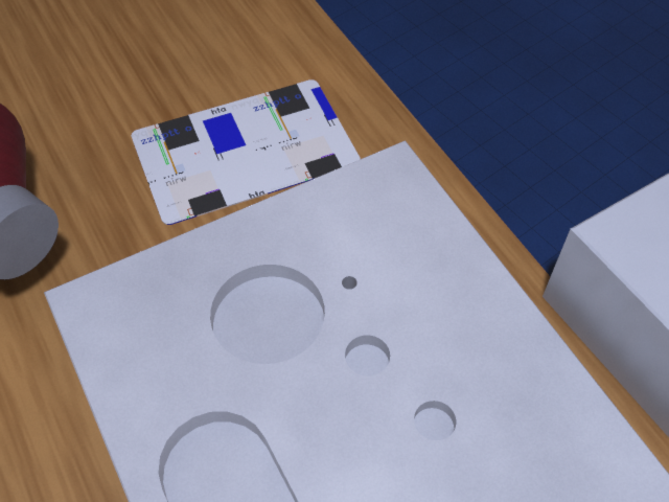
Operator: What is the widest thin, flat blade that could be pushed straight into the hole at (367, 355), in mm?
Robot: 16 mm
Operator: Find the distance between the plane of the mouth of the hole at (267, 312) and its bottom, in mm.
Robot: 8 mm
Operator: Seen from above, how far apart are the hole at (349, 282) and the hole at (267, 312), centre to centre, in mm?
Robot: 32 mm
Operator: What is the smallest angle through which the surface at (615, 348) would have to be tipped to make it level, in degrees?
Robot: 90 deg
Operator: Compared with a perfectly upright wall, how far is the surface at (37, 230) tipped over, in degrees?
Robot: 0 deg
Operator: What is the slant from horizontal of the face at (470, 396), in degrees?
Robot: 0 deg
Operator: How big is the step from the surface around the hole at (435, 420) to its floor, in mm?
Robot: 6 mm
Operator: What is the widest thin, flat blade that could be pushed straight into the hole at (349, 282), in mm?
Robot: 6 mm
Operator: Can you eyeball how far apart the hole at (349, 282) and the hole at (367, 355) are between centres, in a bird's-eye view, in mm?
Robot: 30 mm
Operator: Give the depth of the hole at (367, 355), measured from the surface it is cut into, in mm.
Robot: 7 mm
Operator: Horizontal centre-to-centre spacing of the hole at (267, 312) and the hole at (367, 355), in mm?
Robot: 39 mm
